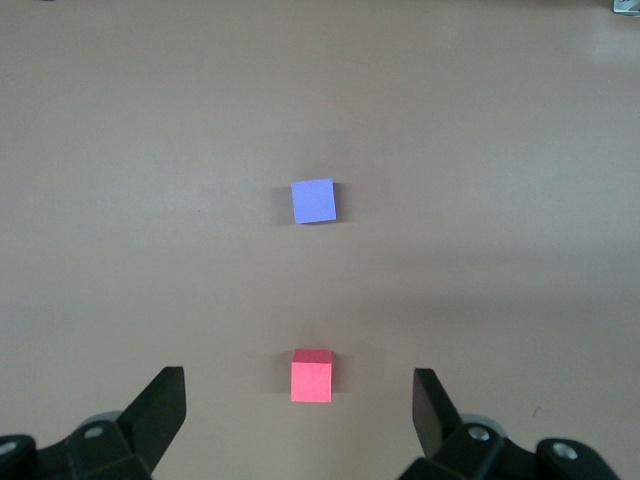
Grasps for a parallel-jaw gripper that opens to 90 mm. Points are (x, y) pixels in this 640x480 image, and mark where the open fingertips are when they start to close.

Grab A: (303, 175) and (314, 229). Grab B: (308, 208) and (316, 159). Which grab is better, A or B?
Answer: A

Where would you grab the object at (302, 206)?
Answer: [[288, 205], [340, 199]]

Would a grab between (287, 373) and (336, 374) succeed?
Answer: Yes

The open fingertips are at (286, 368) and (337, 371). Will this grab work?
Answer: Yes

